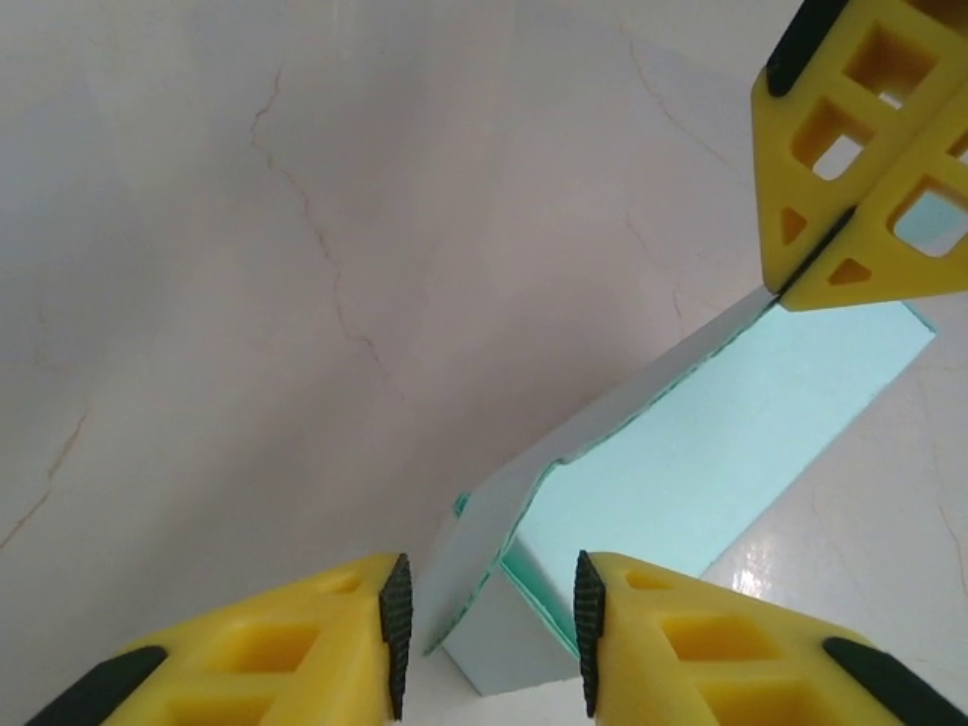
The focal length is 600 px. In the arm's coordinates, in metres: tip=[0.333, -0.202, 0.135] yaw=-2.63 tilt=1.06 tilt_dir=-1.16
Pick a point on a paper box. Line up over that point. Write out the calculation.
Paper box: pixel (670, 465)
Spot straight below the gripper: (432, 679)
Offset right in the image ~ 0.041 m
Offset up in the image ~ 0.030 m
Image right, in the arm's axes = (cos(yaw), sin(yaw)) = (cos(-2.63), sin(-2.63)) = (-0.872, -0.490)
Image up, in the arm's axes = (-sin(yaw), cos(yaw)) = (0.490, -0.872)
Move = offset right * image right + offset up * image up = 0.041 * (-0.872, -0.490) + 0.030 * (0.490, -0.872) = (-0.021, -0.046) m
Target = tip + move = (0.333, -0.202) + (-0.021, -0.046) = (0.312, -0.248) m
Distance to move = sqrt((-0.021)**2 + (-0.046)**2) = 0.051 m
Lined up already (within 0.02 m)? 0.051 >= 0.02, so no
